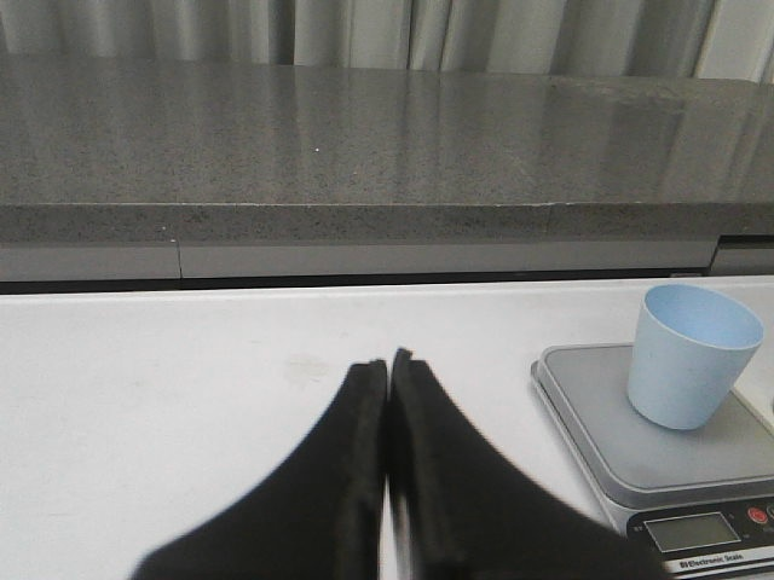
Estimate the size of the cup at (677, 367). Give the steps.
Physical size ≈ 9.9 cm
Opposite edges: (651, 420), (716, 292)
Size in the image = √((716 - 651)² + (420 - 292)²) = 144 px
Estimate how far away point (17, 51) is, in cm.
101.2
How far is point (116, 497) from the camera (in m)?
0.387
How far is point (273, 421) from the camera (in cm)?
45.3
